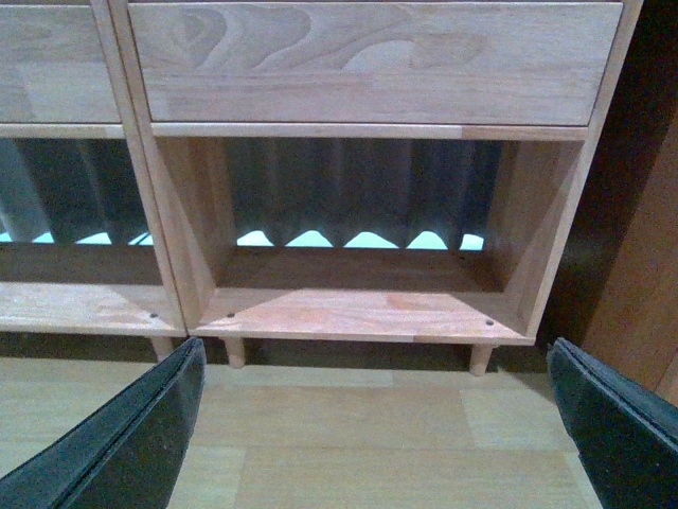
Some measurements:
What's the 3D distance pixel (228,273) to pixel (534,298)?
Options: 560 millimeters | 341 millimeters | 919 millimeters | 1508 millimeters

560 millimeters

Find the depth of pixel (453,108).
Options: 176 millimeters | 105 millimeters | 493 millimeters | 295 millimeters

493 millimeters

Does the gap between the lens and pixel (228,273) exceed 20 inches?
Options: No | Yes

Yes

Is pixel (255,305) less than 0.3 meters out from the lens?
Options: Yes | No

No

